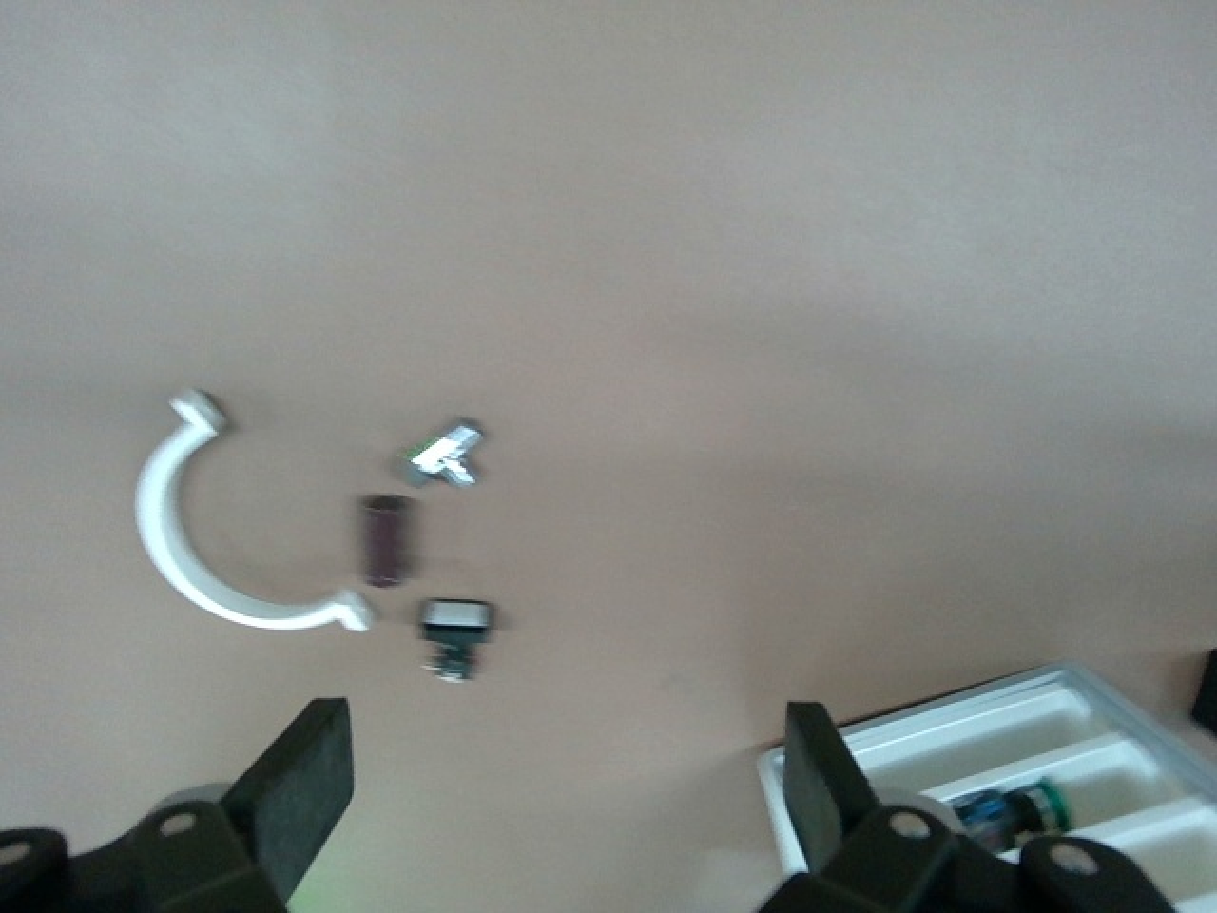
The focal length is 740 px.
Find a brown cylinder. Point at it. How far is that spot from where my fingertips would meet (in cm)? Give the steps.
Where the fingertips would meet: at (568, 743), depth ≈ 16.4 cm
Brown cylinder: at (388, 541), depth ≈ 51.7 cm
Forward = object depth - fingertip depth = 51.7 - 16.4 = 35.3 cm
Right of the fingertips ≈ -14.8 cm
Down from the fingertips ≈ -0.9 cm
Straight-line distance = √(forward² + right² + down²) = √(35.3² + (-14.8)² + (-0.9)²) = 38.3 cm
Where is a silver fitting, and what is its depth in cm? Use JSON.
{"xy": [447, 453], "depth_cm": 50.7}
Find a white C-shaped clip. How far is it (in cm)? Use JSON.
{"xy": [166, 535], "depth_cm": 50.7}
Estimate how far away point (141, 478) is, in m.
0.51
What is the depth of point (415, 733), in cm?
59.4
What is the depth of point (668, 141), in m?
0.47
